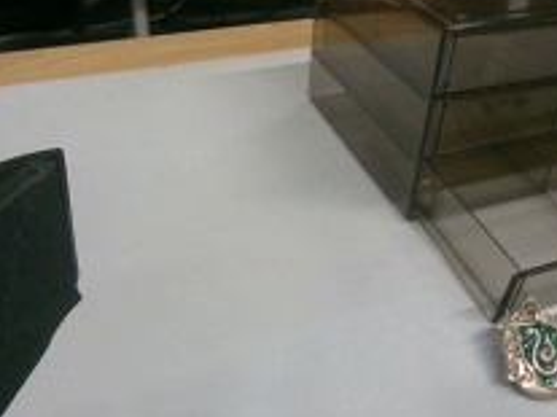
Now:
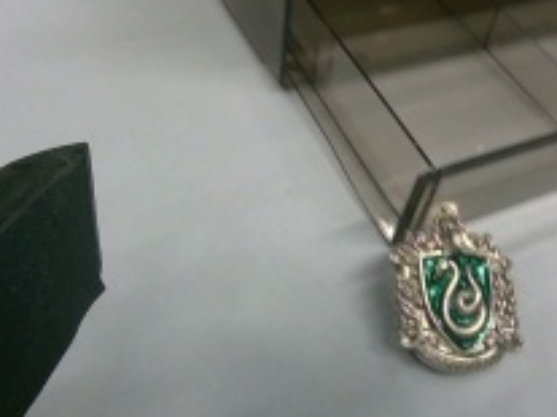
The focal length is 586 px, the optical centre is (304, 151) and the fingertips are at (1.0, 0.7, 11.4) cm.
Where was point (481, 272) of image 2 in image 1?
[554, 337]
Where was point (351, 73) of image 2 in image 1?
[457, 209]
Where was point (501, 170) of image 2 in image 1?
out of view
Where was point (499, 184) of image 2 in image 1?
out of view
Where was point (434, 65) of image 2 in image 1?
[510, 204]
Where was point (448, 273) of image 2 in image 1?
[533, 336]
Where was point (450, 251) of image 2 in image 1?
[534, 323]
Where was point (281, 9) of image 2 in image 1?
[413, 170]
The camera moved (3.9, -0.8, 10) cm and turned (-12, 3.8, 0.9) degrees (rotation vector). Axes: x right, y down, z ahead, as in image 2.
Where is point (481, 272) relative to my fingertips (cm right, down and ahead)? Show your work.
In image 1: (554, 337)
Lens distortion: small
With the camera's turn undone = (554, 337) rotated by (12, -3.8, -0.9) degrees = (502, 202)
Disparity in y = 202 − 272 = -70 px
Pixels from centre = 202 − 151 = 51 px
Depth = (focal length × move down − pixels from centre × move ahead) ÷ disparity = (586 × (-0.8) − 51 × 10) ÷ (-70) = (-468.8 − 510) ÷ (-70) = -978.8 ÷ (-70) = 14.0 cm
Right of the camera = (x − centre x) × depth ÷ focal length = (481 − 304) × 14.0 ÷ 586 = 4.2 cm
Down from the camera = (y − centre y) × depth ÷ focal length = (272 − 151) × 14.0 ÷ 586 = 2.9 cm
Offset = (right, down, depth) − fingertips = (4.2, 2.9, 14.0) − (1.0, 0.7, 11.4) = (3.2, 2.2, 2.6) cm
Between the fingers? no
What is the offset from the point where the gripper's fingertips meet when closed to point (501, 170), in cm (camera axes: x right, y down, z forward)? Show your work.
In image 1: out of view, so can't triangulate
Depth ≈ 15.0 cm
Right of the camera = (x − centre x) × depth ÷ focal length = (501 − 304) × 15.0 ÷ 586 = 5.0 cm
Down from the camera = (y − centre y) × depth ÷ focal length = (170 − 151) × 15.0 ÷ 586 = 0.5 cm
Offset = (right, down, depth) − fingertips = (5.0, 0.5, 15.0) − (1.0, 0.7, 11.4) = (4.0, -0.2, 3.6) cm
Between the fingers? no
